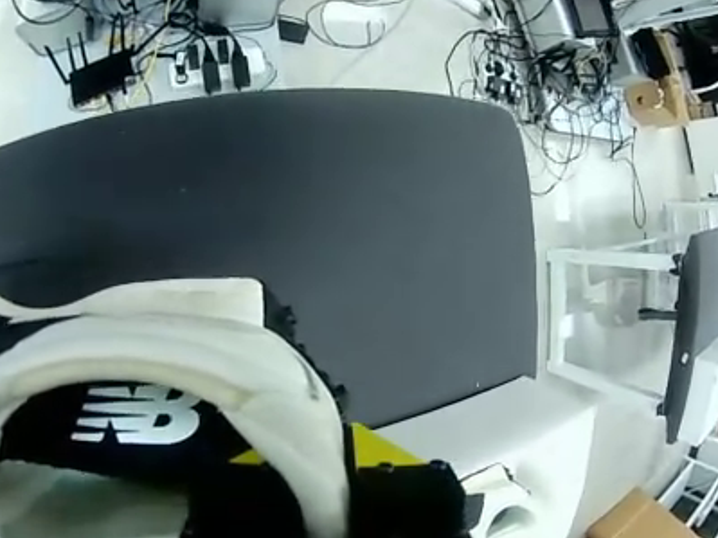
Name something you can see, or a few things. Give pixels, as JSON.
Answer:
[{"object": "sneaker", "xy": [99, 407]}]

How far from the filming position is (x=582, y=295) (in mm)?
1582

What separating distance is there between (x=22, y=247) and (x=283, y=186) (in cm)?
30.2

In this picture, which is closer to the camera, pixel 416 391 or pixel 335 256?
pixel 335 256

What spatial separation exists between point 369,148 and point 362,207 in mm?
70

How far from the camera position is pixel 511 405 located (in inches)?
16.78

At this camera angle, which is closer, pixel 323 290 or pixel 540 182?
pixel 323 290

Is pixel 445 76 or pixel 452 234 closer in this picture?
pixel 452 234

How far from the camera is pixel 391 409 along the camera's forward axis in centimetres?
44.0

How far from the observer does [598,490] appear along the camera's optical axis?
1974 millimetres

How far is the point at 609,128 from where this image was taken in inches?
61.59

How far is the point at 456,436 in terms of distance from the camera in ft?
1.246

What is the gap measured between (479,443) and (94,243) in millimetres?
455

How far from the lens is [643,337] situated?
1.829 metres

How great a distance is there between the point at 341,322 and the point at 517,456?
0.244 m

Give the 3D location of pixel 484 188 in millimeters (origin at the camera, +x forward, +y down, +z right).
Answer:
(472, -107, 166)

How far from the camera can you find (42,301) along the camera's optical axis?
0.298 metres

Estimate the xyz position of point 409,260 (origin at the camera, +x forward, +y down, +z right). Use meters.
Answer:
(0.438, -0.011, 0.058)
